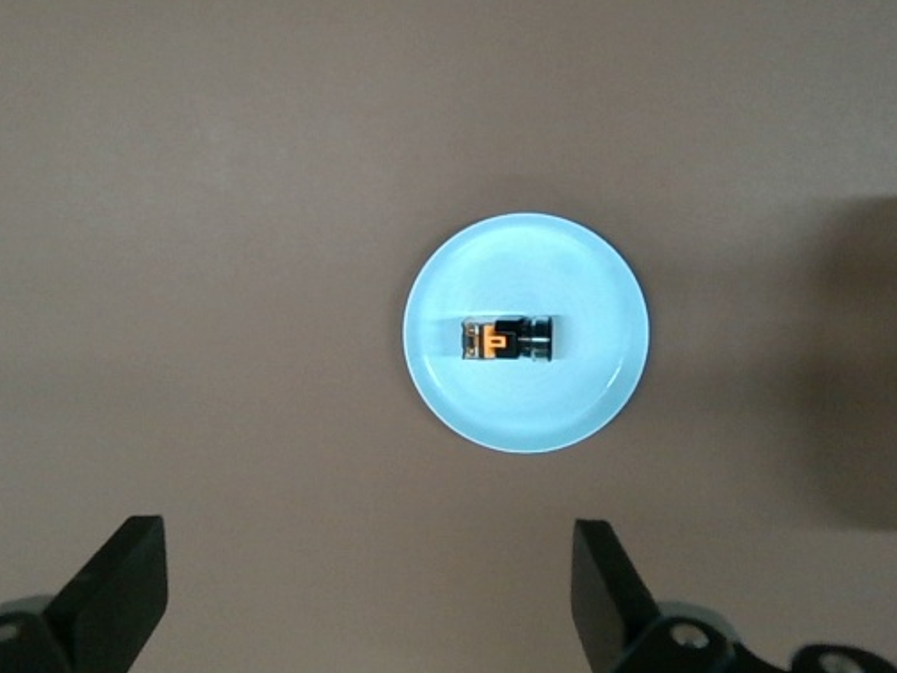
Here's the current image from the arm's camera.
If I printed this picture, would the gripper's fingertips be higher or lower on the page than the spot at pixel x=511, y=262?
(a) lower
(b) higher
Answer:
a
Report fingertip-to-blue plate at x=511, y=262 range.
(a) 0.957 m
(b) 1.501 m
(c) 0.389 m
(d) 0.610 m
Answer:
c
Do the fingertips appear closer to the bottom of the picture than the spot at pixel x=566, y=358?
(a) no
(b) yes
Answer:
b
